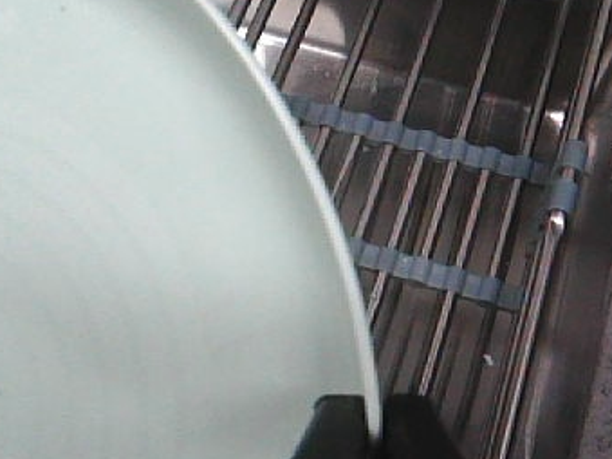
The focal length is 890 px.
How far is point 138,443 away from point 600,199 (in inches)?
11.01

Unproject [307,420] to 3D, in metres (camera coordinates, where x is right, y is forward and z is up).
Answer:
(0.000, 0.140, -0.030)

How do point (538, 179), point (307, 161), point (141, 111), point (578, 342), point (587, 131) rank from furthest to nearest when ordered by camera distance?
point (538, 179) → point (587, 131) → point (578, 342) → point (141, 111) → point (307, 161)

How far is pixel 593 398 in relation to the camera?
1.089ft

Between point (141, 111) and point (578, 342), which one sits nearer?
point (141, 111)

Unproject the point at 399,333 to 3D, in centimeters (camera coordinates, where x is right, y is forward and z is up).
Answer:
(4.4, 42.1, -4.9)

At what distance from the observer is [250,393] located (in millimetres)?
145

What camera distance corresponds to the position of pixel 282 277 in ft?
0.47

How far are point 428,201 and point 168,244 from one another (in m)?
0.31

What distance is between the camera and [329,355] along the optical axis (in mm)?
138

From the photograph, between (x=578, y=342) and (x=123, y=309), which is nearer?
(x=123, y=309)

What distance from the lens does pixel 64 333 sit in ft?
0.52

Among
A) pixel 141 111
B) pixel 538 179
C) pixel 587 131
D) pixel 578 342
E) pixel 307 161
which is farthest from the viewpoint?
pixel 538 179

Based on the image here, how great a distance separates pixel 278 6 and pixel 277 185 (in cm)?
37.0

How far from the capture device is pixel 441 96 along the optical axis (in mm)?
477

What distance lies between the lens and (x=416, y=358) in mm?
414

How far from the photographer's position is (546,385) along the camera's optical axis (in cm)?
34.4

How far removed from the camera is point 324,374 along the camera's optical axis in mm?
139

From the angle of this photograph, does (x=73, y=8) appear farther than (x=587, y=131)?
No

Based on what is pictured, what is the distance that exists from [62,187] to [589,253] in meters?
0.26

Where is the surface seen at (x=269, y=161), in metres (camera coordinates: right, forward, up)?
(-0.005, 0.142, 0.011)

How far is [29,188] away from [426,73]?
0.35 m

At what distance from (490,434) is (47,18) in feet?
0.82
